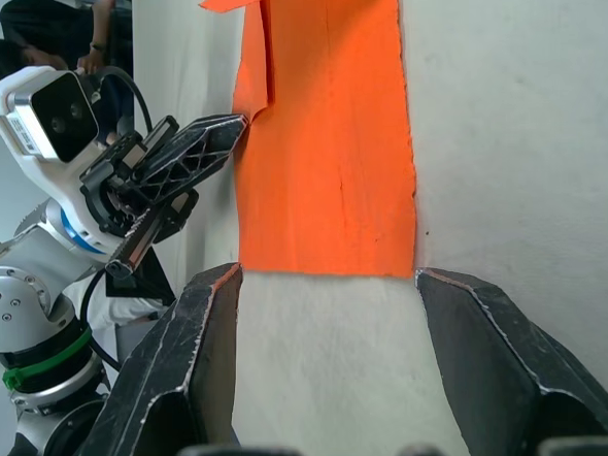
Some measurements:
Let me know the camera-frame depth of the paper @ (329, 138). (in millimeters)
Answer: approx. 152mm
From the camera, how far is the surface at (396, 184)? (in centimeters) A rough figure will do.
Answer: approx. 12cm
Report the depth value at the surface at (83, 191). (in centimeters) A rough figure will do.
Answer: approx. 24cm
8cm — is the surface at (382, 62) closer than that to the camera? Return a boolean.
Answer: false
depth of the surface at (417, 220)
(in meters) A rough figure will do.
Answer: approx. 0.12m
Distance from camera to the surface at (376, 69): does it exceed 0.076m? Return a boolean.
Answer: true
